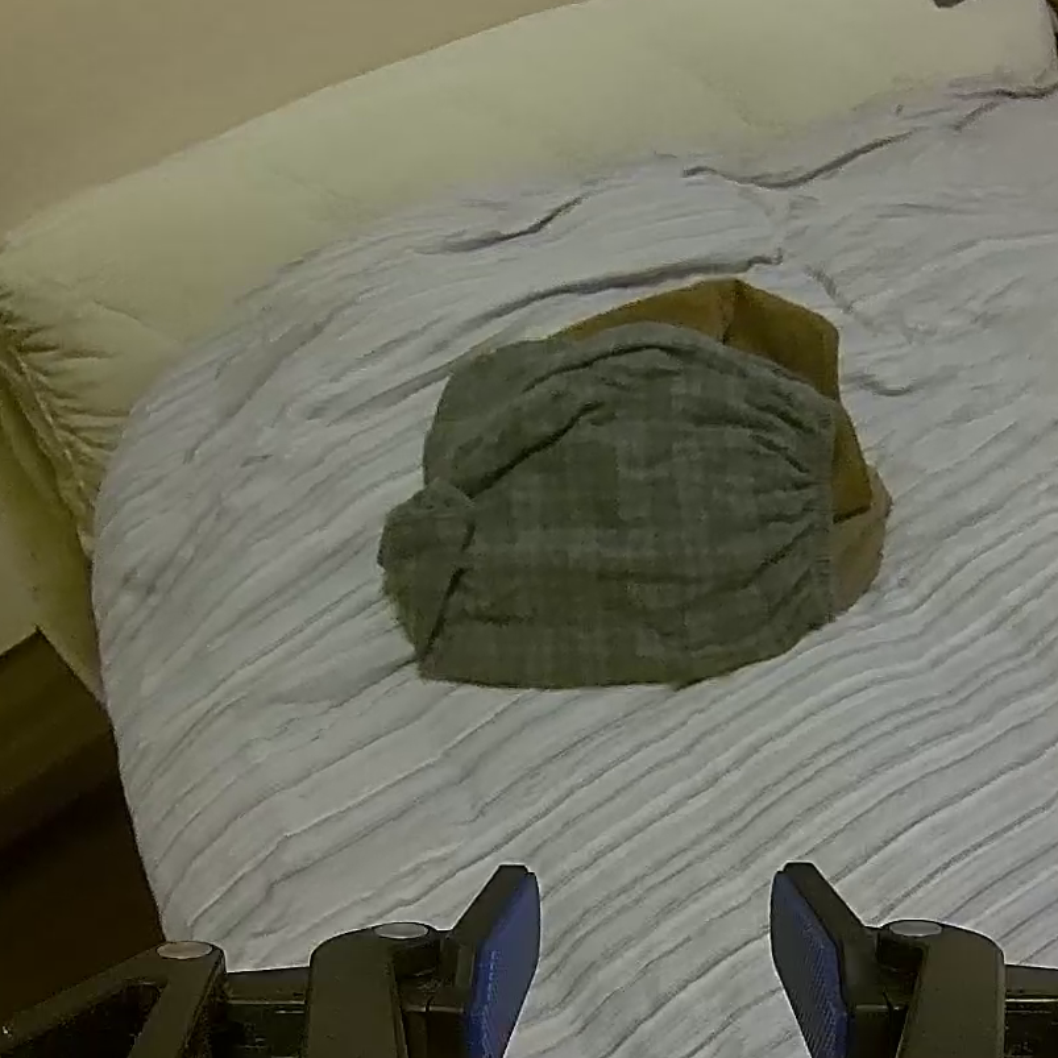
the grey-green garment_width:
284 millimetres
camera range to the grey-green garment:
599 millimetres
